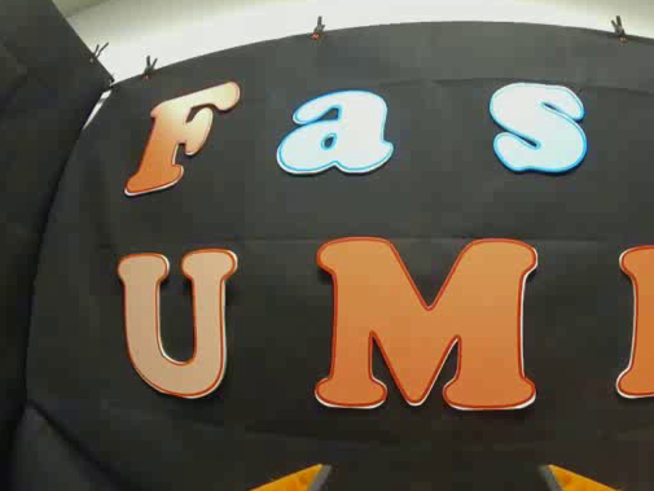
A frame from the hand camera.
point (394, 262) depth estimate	0.675 m
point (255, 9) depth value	1.012 m
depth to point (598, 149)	0.630 m
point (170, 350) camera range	0.779 m
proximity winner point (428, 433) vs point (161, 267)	point (428, 433)
